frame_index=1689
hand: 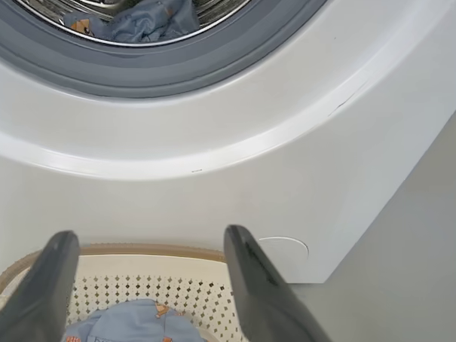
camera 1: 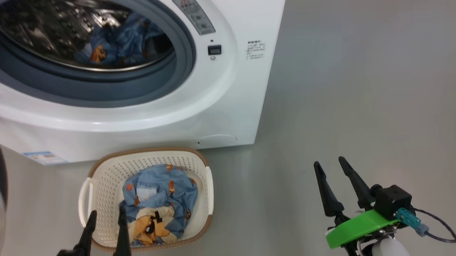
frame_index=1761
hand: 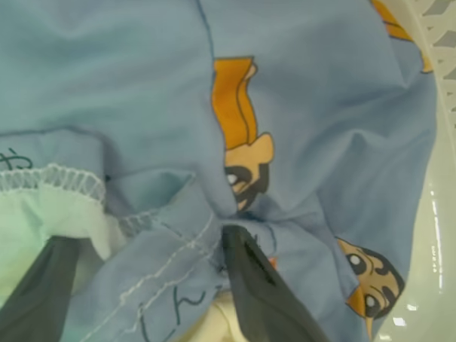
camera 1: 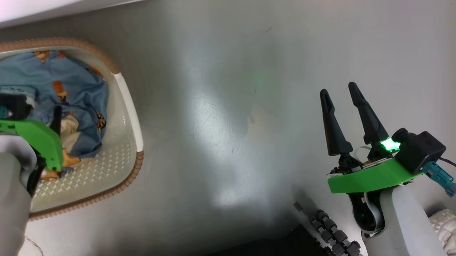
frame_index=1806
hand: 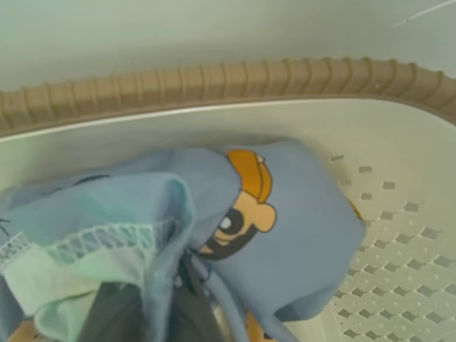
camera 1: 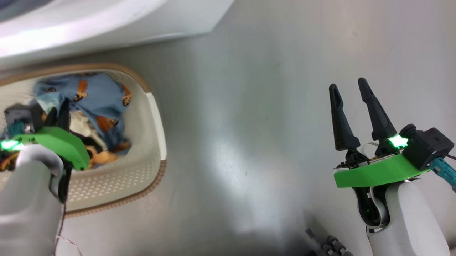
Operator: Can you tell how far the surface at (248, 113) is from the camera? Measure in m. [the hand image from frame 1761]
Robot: 0.095 m.
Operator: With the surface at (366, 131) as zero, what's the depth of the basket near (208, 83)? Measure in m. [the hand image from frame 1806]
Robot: -0.036 m.
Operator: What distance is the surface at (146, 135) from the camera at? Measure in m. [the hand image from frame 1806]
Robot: 0.122 m.
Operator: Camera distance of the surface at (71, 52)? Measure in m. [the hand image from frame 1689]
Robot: 0.282 m.
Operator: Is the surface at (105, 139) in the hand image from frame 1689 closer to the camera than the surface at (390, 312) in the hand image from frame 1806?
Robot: No.
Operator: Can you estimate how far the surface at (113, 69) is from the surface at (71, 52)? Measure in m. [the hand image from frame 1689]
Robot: 0.036 m.
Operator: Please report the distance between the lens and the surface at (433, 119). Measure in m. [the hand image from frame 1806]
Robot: 0.137 m.
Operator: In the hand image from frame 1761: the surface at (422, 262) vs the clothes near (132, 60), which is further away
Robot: The surface at (422, 262).
